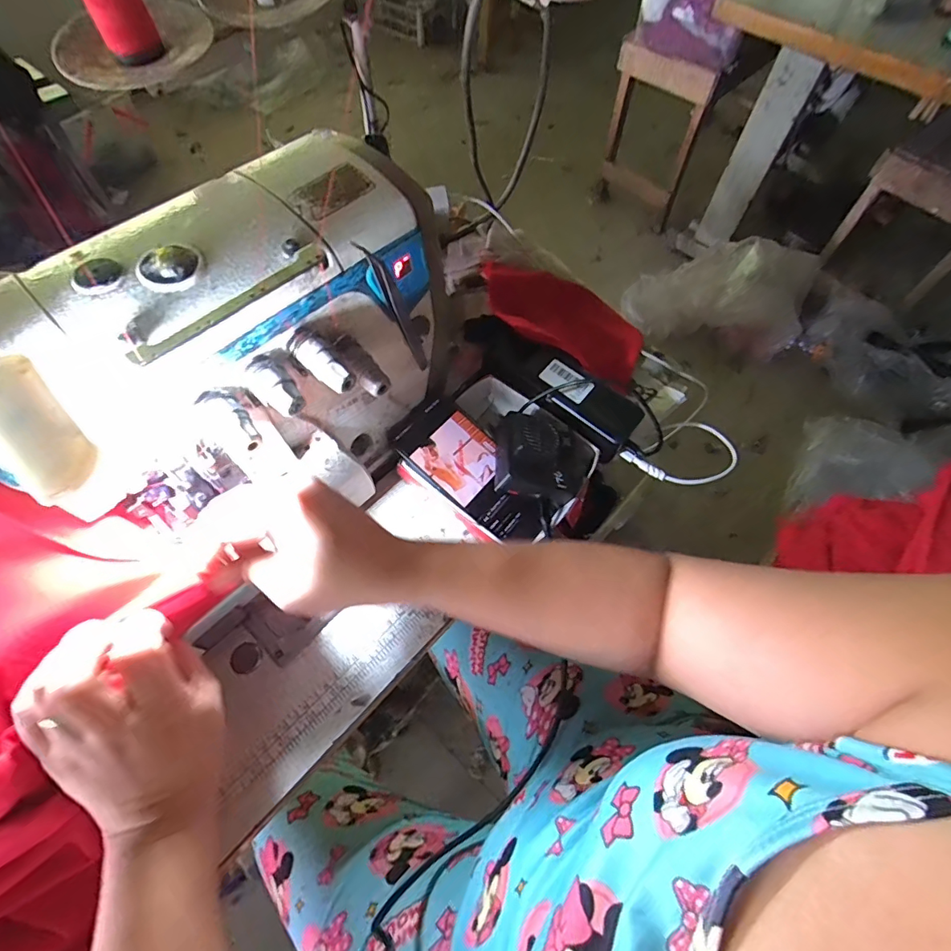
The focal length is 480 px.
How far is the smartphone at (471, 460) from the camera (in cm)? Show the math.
Edge pixels: (412, 417), (544, 537)
Actual size across the line of sight: about 16.9 cm
Size in pixels = sqrt((544 - 412)^2 + (537 - 417)^2) = 178 px
Distance = focal length * actual size / size in pixels = 480 * 16.9 / 178 = 45.6 cm
